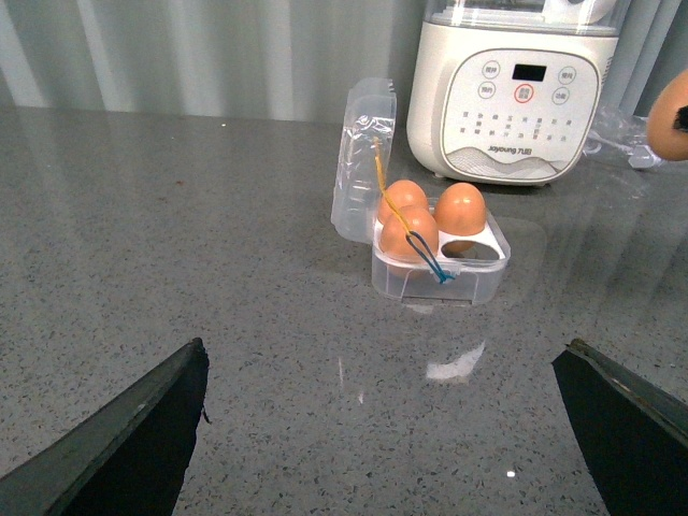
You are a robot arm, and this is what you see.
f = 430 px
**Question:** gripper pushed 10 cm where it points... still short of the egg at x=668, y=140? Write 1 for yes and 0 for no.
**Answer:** 1

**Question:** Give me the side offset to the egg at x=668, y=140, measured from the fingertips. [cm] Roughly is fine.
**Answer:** right by 18

